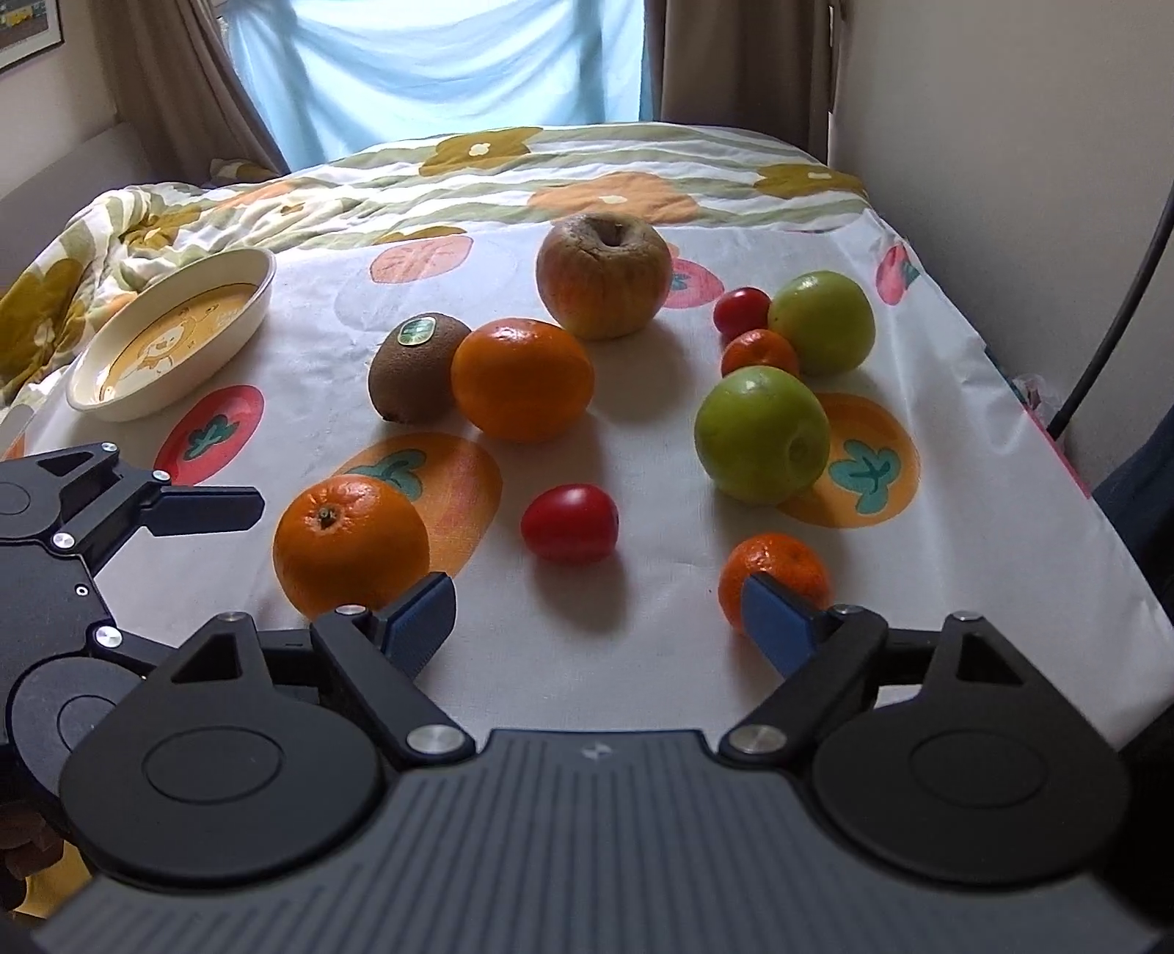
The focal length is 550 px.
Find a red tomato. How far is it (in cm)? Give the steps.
Pixel: (571, 524)
Edges: (520, 525), (619, 525)
Span in pixels = 619 - 520 = 99 px
Real span ~ 3.6 cm
Depth = focal length * real span / span in pixels = 550 * 3.6 / 99 = 20.0 cm
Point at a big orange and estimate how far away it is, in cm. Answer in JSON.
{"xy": [351, 544], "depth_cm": 16.4}
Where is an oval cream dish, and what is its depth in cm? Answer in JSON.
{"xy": [184, 382], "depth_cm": 26.8}
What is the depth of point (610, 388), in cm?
26.6
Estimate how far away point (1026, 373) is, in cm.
64.7
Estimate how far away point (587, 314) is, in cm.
26.5
